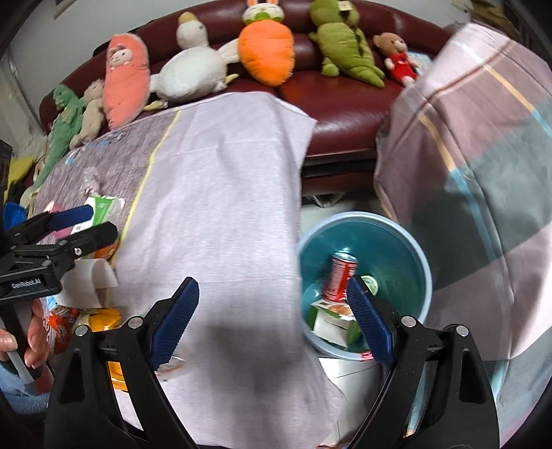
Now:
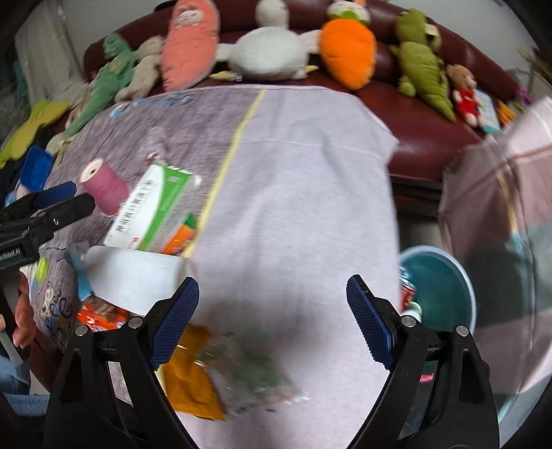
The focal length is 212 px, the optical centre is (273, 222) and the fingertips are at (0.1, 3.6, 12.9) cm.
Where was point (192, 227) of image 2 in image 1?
[117, 239]
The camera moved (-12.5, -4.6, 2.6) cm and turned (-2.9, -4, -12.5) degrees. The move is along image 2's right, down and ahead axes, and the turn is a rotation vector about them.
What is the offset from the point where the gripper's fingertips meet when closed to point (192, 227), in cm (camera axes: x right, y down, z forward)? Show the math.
Match in image 1: (117, 239)
Lens distortion: too large to triangulate
Depth by eye ≈ 23.9 cm
Right of the camera ≈ -9.6 cm
Down from the camera ≈ 0.6 cm
From the fingertips = (right, down, depth) − fingertips = (-9.6, 0.6, 23.9) − (0.1, 3.6, 12.9) = (-9.7, -3.0, 11.0) cm
Between the fingers? no
